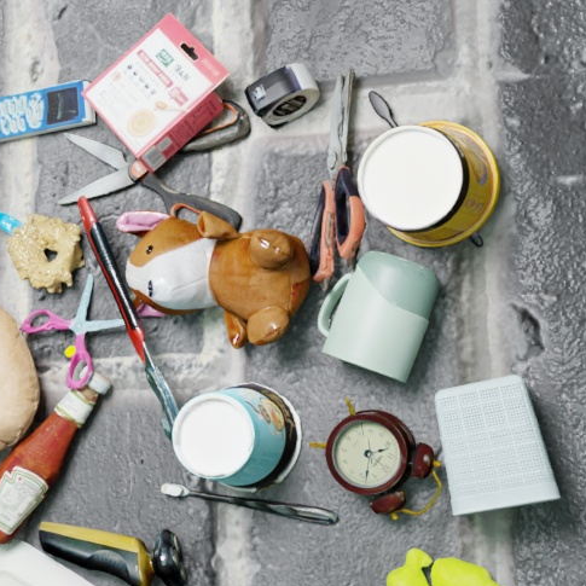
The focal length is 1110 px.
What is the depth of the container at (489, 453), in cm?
98.9
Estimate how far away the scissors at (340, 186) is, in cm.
107.5
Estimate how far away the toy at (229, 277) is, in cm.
109.0
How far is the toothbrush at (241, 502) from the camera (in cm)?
110.1
